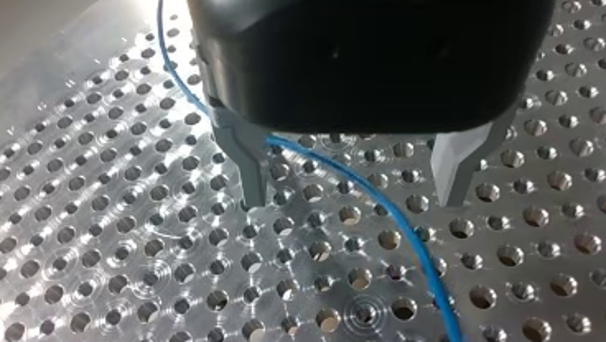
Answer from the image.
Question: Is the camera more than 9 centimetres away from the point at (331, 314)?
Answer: Yes

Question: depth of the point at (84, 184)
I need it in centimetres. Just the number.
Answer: 24.6

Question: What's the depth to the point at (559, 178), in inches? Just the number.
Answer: 7.9

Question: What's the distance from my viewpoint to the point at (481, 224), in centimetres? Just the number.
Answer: 19.5

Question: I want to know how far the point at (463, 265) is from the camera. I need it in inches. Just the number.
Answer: 7.4

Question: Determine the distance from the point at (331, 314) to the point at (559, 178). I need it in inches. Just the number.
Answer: 4.2

